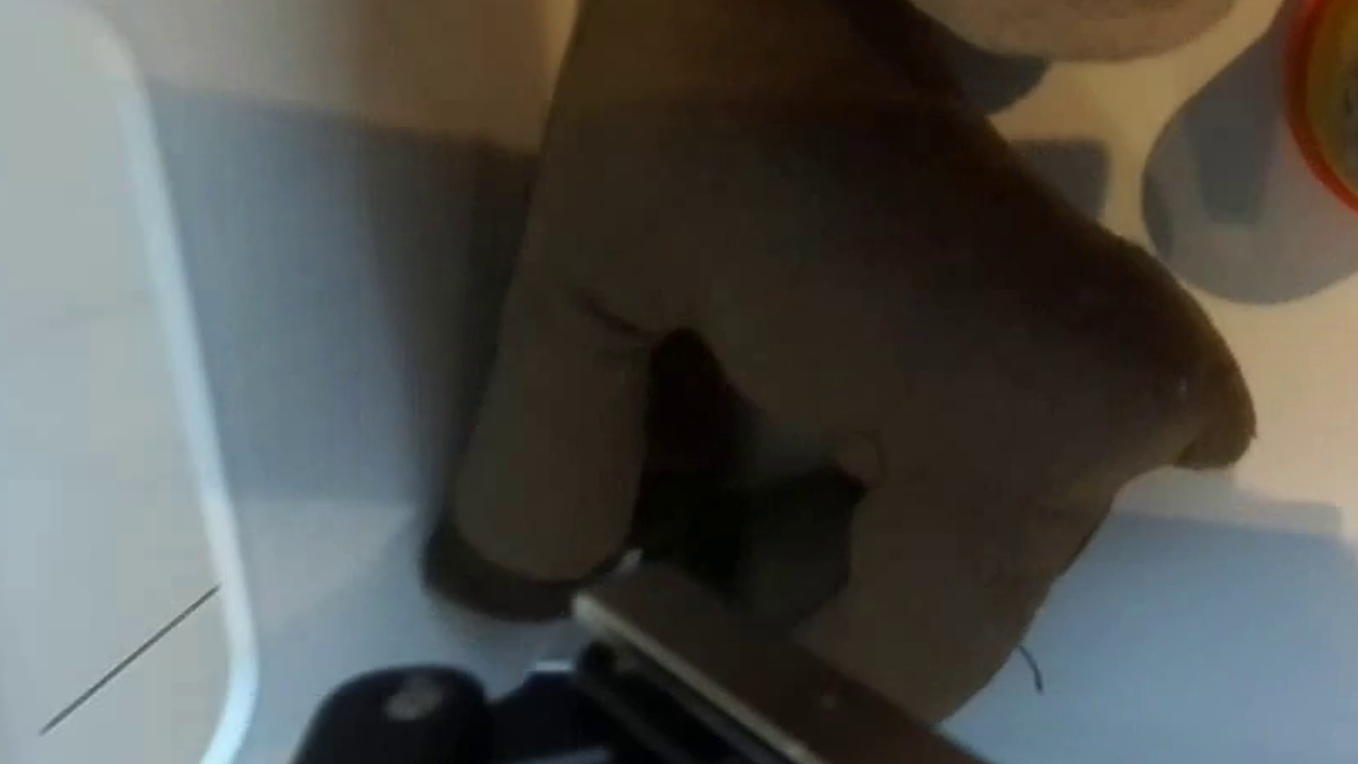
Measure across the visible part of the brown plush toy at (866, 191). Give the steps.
Actual span ≈ 8.7 cm
Endpoints: (550, 115), (1153, 260)
Span in the image = √((1153 − 550)² + (260 − 115)²) = 620 px
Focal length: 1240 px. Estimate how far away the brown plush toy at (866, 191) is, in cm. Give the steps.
Distance = focal length × actual span / span in the image = 1240 × 8.7 / 620 = 17.4 cm
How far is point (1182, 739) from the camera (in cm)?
24.2
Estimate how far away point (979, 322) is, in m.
0.170
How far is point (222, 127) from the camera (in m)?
0.150
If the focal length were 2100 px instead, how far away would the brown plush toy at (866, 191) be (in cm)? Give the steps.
Distance = focal length × actual span / span in the image = 2100 × 8.7 / 620 = 29.5 cm
